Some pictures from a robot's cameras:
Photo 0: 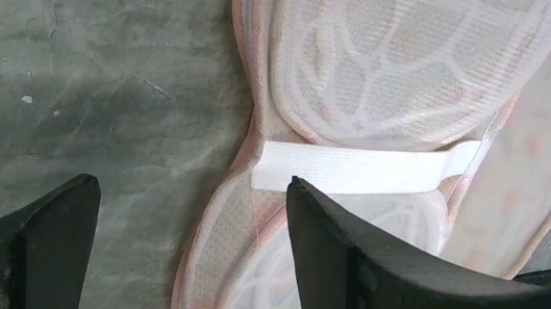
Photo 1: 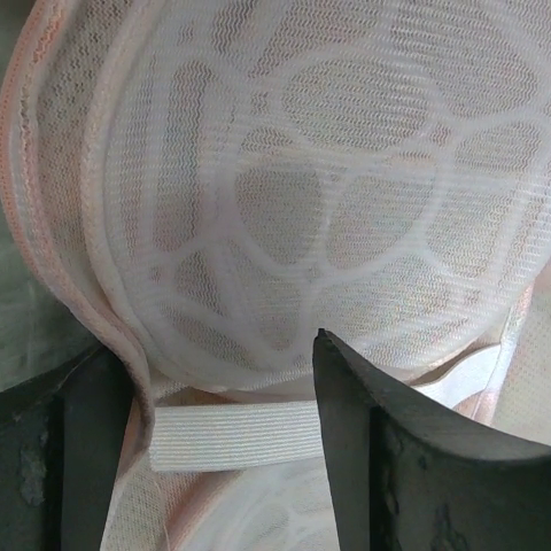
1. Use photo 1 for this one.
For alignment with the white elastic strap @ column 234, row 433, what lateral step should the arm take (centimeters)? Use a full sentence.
In the left-right direction, the white elastic strap @ column 234, row 433 is displaced from the claw by 0.4 centimetres right.
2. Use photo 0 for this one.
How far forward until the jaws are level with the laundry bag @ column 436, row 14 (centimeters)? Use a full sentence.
The gripper's remaining advance to be level with the laundry bag @ column 436, row 14 is 9.2 centimetres.
